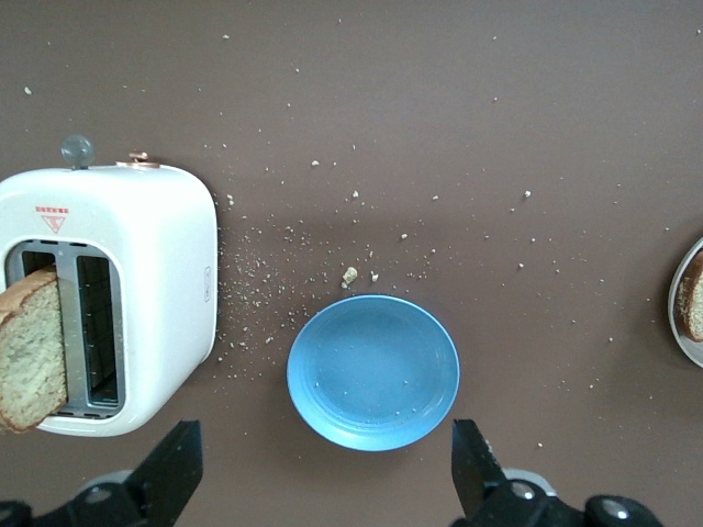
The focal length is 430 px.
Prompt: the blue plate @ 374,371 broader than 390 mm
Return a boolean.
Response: False

